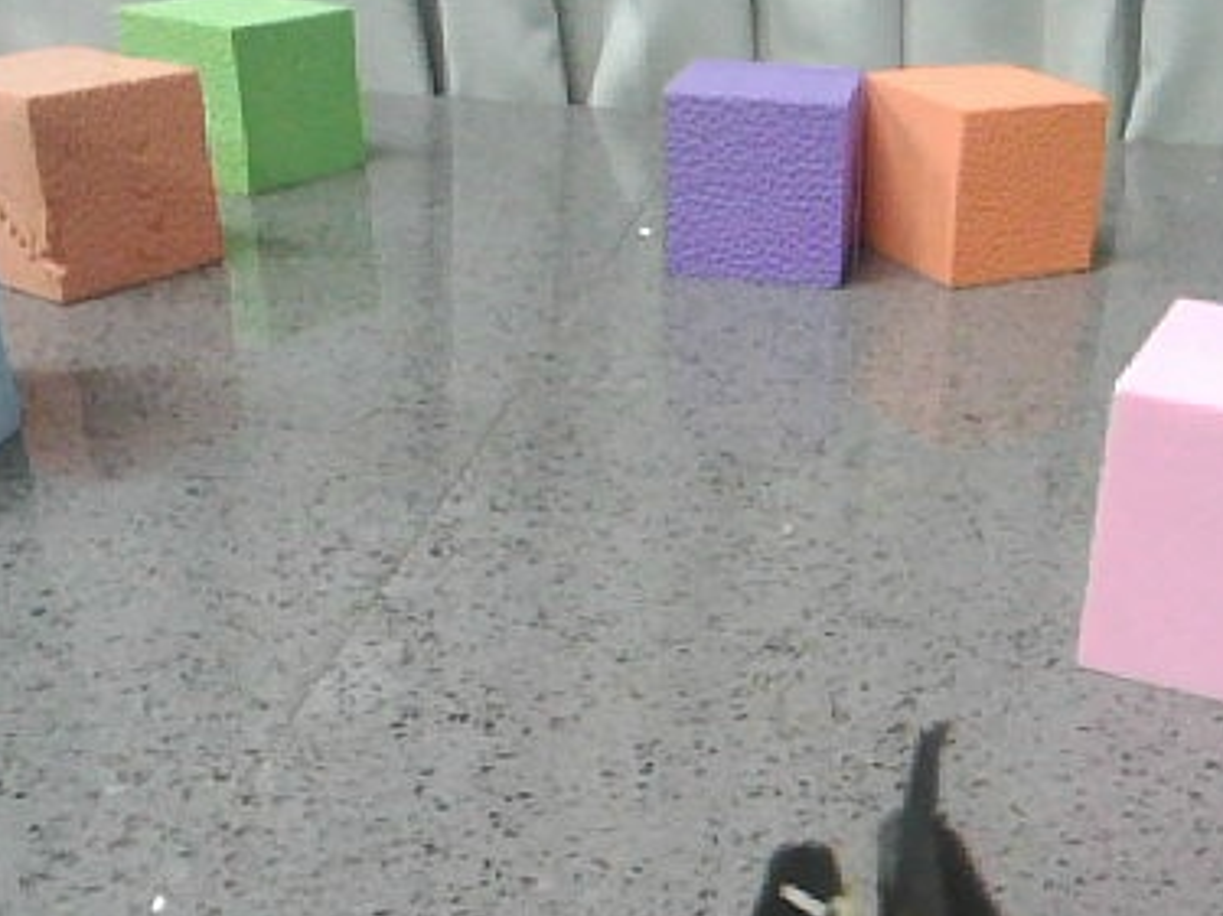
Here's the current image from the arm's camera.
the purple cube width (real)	6.3 centimetres
